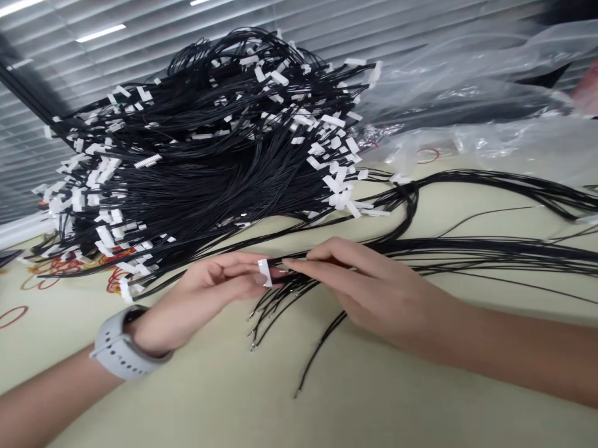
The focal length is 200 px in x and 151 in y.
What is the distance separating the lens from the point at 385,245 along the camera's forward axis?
0.791 feet

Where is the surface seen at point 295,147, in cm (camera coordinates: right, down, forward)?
(-0.8, -14.5, 28.7)

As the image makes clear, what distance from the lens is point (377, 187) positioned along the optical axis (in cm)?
34.7

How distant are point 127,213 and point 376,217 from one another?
32.2 cm

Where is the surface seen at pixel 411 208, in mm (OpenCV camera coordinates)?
(139, -27, 301)

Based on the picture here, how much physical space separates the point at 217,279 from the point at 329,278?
10.6cm

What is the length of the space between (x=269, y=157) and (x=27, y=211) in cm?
73.8

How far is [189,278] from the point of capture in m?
0.15

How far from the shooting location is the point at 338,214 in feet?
1.01

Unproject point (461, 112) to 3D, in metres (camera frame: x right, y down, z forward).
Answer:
(0.269, -0.256, 0.421)

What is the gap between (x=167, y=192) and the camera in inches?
8.57

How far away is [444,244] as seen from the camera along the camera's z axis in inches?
9.63

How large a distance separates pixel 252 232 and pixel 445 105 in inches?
18.17

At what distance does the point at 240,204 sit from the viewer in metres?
0.27

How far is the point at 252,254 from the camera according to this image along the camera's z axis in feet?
0.60

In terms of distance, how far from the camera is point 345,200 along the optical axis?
268 millimetres

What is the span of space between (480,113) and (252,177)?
0.43 metres
